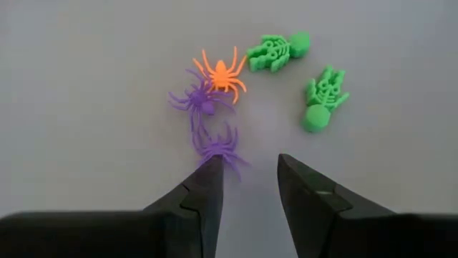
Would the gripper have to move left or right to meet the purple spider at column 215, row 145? left
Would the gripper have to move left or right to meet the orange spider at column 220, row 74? left
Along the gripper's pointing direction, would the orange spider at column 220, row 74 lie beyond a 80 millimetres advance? no
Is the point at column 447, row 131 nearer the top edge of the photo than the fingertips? yes
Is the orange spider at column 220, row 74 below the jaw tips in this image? no
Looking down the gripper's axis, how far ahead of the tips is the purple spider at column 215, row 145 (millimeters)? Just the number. 14
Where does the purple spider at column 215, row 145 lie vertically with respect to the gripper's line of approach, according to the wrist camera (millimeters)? up 4
